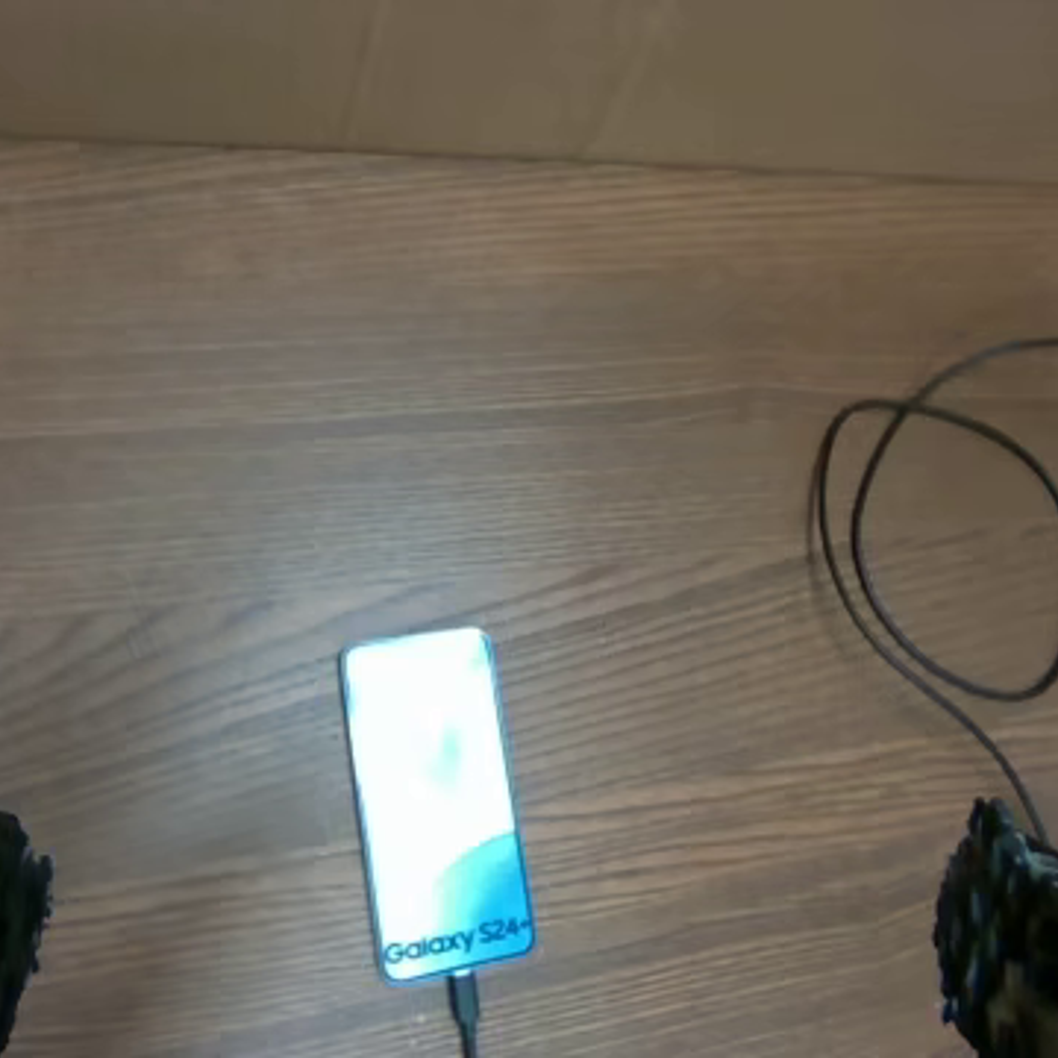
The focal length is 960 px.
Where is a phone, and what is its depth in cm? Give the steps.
Location: (448, 877)
Edge pixels: (414, 635), (458, 967)
Size in pixels = √((458 - 414)² + (967 - 635)²) = 335 px
True size ≈ 15.9 cm
Distance from the camera = focal length · true size / size in pixels = 960 · 15.9 / 335 = 45.6 cm
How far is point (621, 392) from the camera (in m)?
0.567
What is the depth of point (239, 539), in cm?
47.8
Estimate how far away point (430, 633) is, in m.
0.495
